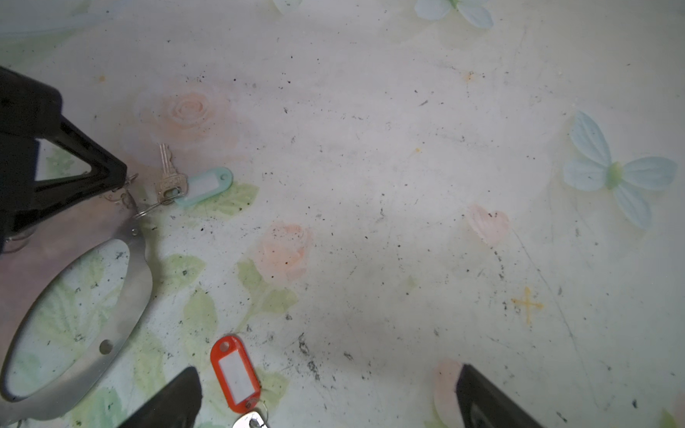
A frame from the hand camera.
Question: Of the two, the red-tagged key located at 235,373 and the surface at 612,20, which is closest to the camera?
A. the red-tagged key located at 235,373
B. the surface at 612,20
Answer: A. the red-tagged key located at 235,373

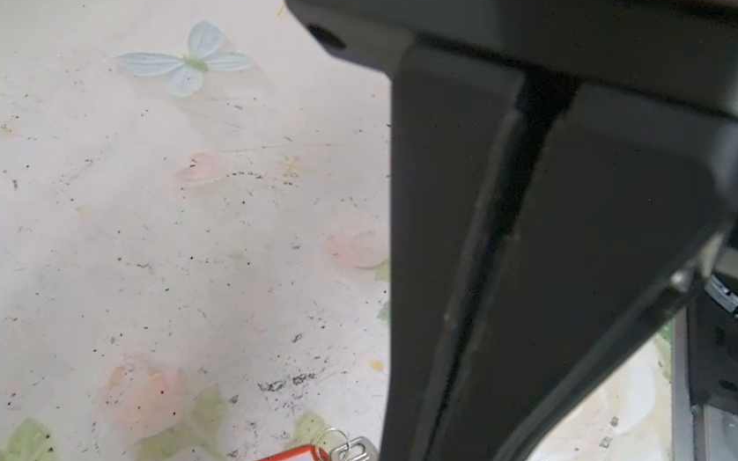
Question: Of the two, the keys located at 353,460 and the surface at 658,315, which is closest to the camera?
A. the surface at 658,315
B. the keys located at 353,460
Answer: A. the surface at 658,315

